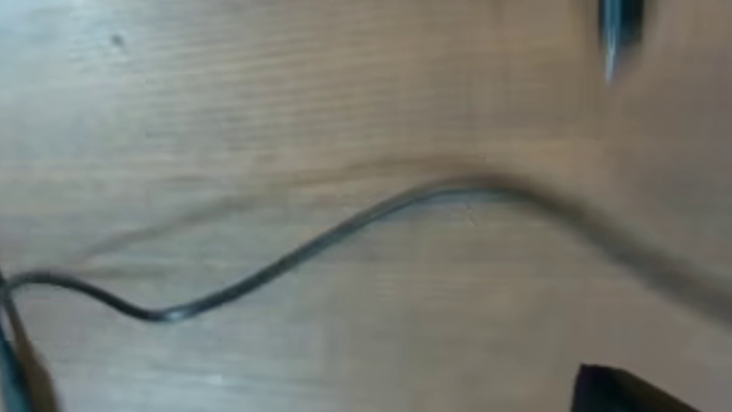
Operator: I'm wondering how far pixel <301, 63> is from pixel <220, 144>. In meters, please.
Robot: ~0.034 meters
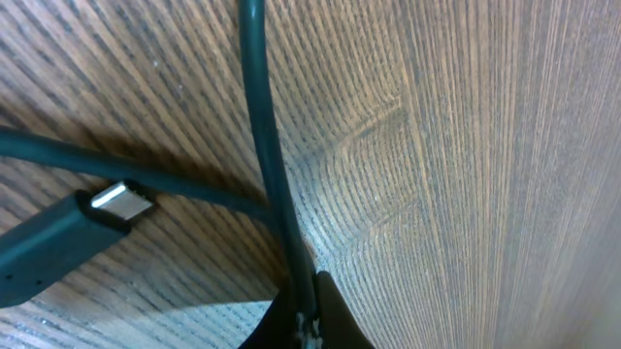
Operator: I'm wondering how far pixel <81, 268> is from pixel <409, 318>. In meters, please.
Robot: ~0.139 meters
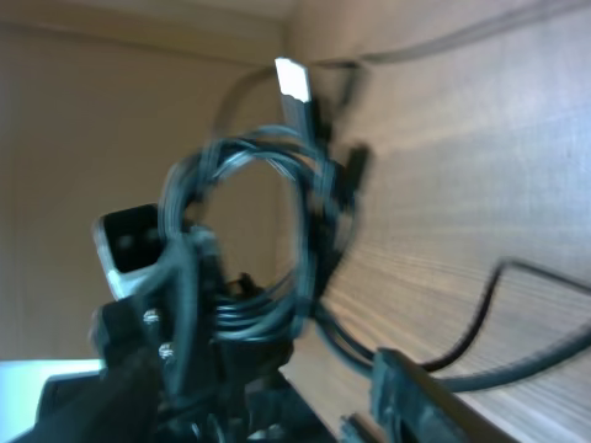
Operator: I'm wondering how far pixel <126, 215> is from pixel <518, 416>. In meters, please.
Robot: ~0.328 meters
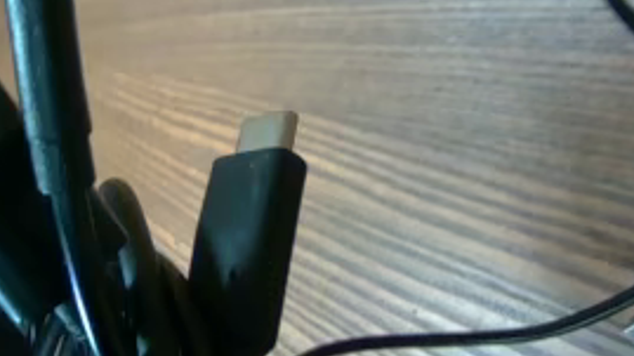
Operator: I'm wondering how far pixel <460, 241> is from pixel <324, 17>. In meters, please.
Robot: ~0.089 meters
